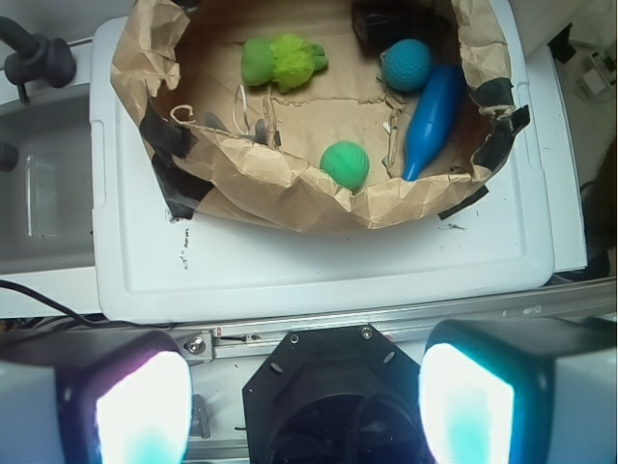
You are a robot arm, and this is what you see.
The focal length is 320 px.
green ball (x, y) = (346, 163)
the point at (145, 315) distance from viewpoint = 27 centimeters
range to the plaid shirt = No plaid shirt visible
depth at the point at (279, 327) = 27 centimeters
